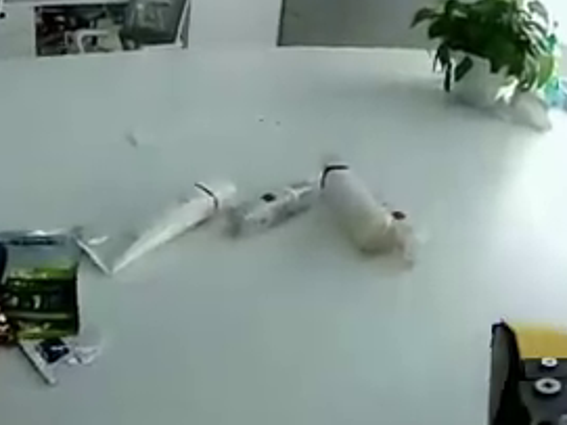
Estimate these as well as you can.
* **nearer of the small slim bottle at (273,204) and the potted plant at (486,30):** small slim bottle
* **depth reading for the white tube at (166,220) (centimeters):** 45.7
* **the round white table at (245,361) z-depth (centimeters):** 34.3
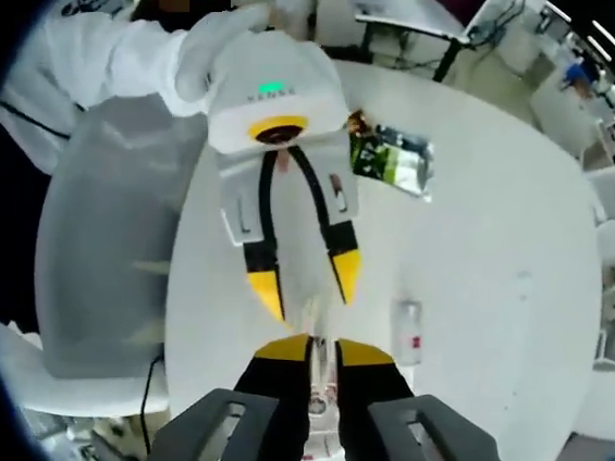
* **nearer of the green packet at (394,161) and the spot at (465,83):** green packet at (394,161)
* **depth reading for the spot at (377,181) (centimeters):** 32.4
* **the table at (508,286) z-depth (centimeters):** 27.8
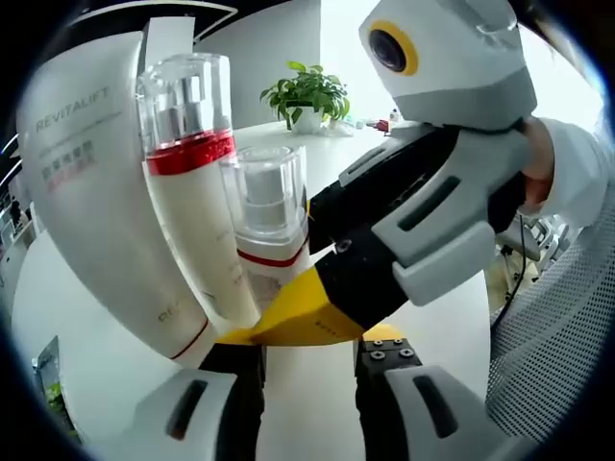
* **nearer of the taller bottle at (187,192) and the potted green plant at (306,95):** taller bottle
* **depth reading for the spot at (428,82) (centimeters):** 5.3
* **the spot at (350,381) z-depth (centimeters):** 10.2
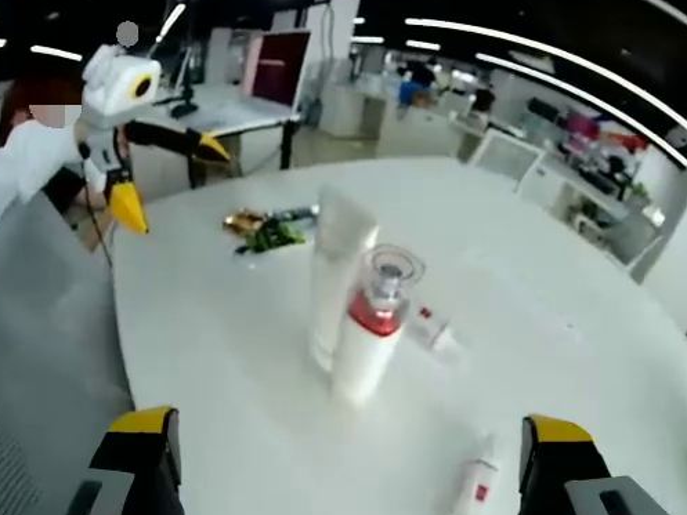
* **nearer of the red label at (426,312) and the tall white tube at (340,275):** tall white tube
* **depth reading for the spot at (140,176) (centimeters):** 150.6
* **the spot at (253,144) z-depth (centimeters):** 170.7
